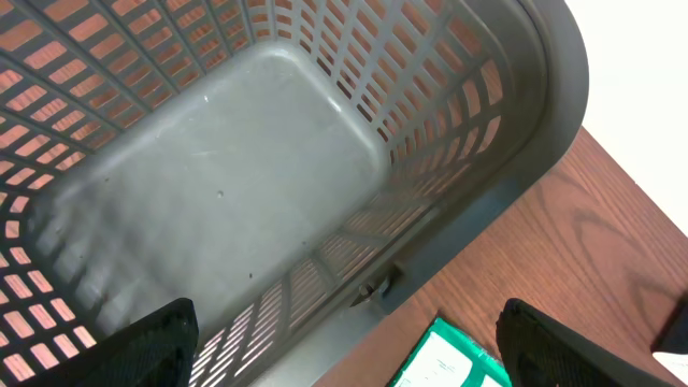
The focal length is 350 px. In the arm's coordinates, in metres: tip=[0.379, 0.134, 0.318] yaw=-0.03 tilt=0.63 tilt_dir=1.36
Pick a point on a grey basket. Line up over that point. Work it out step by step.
Grey basket: at (216, 194)
Going straight down, the gripper lands at: (309, 267)
Error right in the picture: about -0.110 m
Error up in the picture: about 0.082 m
Picture right, in the arm's axes = (cos(yaw), sin(yaw)) = (cos(-0.03), sin(-0.03)) = (1.000, -0.030)
Picture up, in the arm's axes = (-sin(yaw), cos(yaw)) = (0.030, 1.000)
Move = error right * picture right + error up * picture up = -0.110 * (1.000, -0.030) + 0.082 * (0.030, 1.000) = (-0.108, 0.085) m
New position = tip + move = (0.379, 0.134) + (-0.108, 0.085) = (0.271, 0.219) m
Length of the move = sqrt((-0.108)^2 + 0.085^2) = 0.137 m
Lined up already (within 0.02 m)? 0.137 >= 0.02, so no
